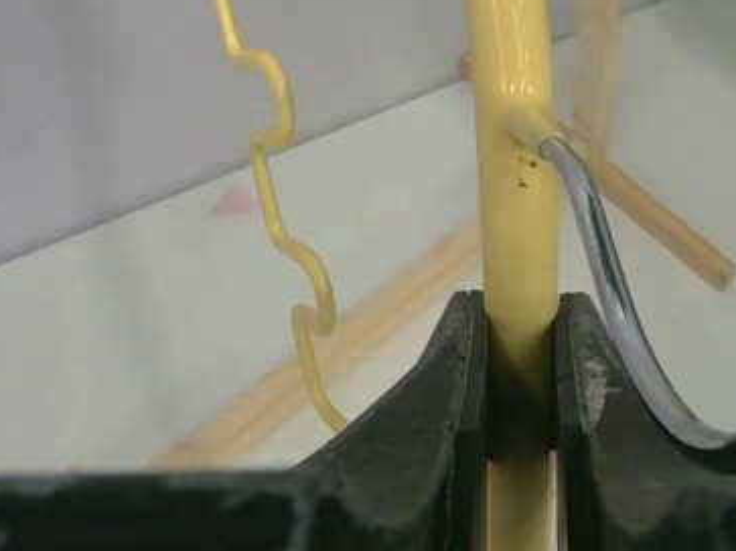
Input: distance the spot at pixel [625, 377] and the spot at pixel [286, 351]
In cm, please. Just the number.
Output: 52.7
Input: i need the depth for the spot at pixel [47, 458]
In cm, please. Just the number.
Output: 61.5
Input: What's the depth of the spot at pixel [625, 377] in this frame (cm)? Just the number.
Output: 9.9
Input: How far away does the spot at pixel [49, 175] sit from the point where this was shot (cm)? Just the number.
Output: 64.3
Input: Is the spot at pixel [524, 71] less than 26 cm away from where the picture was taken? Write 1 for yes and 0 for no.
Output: 1
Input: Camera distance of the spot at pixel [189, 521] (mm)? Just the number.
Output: 35
